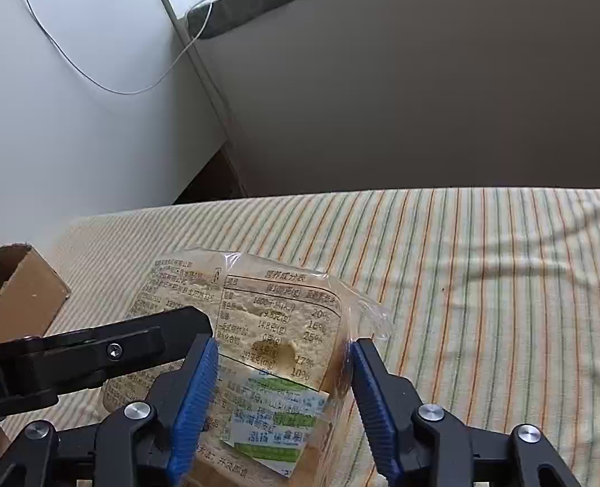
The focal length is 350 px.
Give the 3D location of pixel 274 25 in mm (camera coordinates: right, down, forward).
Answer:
(-40, -397, 542)

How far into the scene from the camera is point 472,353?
0.145 metres

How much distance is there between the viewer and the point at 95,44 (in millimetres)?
437

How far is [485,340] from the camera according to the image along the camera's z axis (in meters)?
0.147

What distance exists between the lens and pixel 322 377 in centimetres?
9.3

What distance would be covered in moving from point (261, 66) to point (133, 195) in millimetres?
345

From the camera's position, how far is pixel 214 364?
10.3 cm

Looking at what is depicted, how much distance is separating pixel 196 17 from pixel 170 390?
70.7 centimetres

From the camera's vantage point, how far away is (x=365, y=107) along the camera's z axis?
23.91 inches

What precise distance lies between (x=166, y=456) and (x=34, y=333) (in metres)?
0.281

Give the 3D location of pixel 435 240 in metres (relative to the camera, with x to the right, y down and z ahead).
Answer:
(0.083, -0.002, 0.202)

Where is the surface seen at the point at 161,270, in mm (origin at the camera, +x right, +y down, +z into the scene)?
(-62, 12, 148)

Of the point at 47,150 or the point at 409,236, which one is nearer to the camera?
the point at 409,236

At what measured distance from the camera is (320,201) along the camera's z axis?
0.267 metres

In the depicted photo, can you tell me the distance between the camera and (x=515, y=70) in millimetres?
446

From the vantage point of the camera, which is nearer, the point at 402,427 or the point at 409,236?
the point at 402,427

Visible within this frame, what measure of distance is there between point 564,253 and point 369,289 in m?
0.123

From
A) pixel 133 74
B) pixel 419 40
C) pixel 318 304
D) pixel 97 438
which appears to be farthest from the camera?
pixel 133 74

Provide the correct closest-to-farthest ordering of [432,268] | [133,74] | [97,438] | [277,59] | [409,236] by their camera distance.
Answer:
[97,438]
[432,268]
[409,236]
[133,74]
[277,59]

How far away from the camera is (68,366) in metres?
0.080

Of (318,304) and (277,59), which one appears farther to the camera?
(277,59)

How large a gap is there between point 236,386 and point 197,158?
2.207ft

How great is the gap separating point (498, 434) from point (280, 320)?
0.073m
